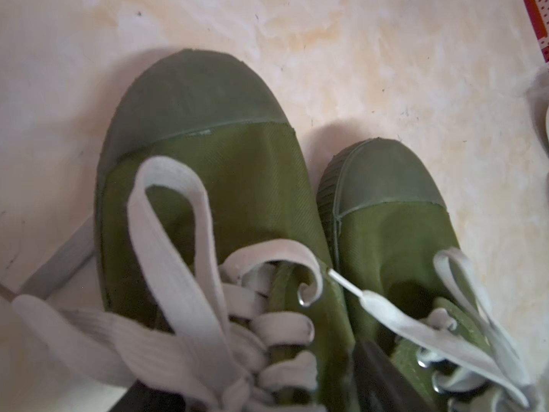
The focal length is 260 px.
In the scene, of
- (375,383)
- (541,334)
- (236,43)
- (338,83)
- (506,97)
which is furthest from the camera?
(506,97)

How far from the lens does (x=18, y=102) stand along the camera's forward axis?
0.116 meters

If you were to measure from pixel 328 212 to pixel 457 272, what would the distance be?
66 mm

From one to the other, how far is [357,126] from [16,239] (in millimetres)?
206

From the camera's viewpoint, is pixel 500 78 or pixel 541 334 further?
pixel 500 78

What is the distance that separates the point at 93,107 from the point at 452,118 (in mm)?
277

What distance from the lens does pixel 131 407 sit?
62 mm

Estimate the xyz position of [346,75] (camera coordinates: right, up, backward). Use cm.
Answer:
(5.4, 9.1, -19.5)

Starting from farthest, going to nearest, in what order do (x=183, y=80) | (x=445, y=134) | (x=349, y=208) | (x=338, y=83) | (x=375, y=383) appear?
(x=445, y=134), (x=338, y=83), (x=349, y=208), (x=183, y=80), (x=375, y=383)

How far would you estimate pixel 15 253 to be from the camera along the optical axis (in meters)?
0.110

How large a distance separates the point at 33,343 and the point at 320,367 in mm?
122

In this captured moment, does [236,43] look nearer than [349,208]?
No

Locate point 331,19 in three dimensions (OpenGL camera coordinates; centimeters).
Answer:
(4.2, 13.1, -19.6)

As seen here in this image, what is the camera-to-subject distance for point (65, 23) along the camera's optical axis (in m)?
0.127

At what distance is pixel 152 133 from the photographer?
100mm

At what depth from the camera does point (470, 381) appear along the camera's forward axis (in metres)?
0.109

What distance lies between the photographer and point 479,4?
0.279 meters

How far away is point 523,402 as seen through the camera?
0.098 m

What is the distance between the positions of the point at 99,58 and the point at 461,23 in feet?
1.060

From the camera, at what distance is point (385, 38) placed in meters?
0.216

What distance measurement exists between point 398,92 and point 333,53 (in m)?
0.064

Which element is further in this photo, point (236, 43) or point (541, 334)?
point (541, 334)

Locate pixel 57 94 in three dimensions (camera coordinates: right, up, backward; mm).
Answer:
(-104, 50, -122)
